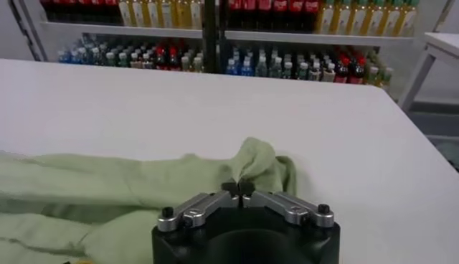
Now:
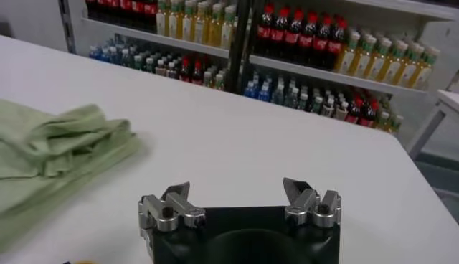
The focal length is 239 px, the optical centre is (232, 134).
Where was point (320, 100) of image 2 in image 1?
[306, 65]
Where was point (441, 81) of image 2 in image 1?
[427, 23]
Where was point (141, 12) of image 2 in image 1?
[102, 4]
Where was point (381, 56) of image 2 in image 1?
[362, 7]
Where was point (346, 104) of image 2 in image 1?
[333, 65]
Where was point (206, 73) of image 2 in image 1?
[183, 58]
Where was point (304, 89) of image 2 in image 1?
[287, 57]
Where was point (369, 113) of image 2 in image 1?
[358, 71]
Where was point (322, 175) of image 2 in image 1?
[308, 143]
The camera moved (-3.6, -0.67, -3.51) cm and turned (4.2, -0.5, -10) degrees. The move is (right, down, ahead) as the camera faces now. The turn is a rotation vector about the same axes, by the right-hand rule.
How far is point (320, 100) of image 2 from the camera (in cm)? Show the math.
Same point in image 1: (306, 65)
Lens distortion: small
With the camera's turn undone = (306, 65) rotated by (-4.2, 0.5, 10) degrees = (316, 97)
Shift in x = 316 - 320 = -4 px, too small to triangulate
Depth by eye ~ 126.2 cm
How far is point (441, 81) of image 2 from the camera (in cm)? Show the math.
Same point in image 1: (427, 23)
Lens distortion: small
With the camera's turn undone = (427, 23) rotated by (-4.2, 0.5, 10) degrees = (440, 77)
Shift in y = 77 - 81 = -4 px, too small to triangulate
Depth by eye ~ 105.6 cm
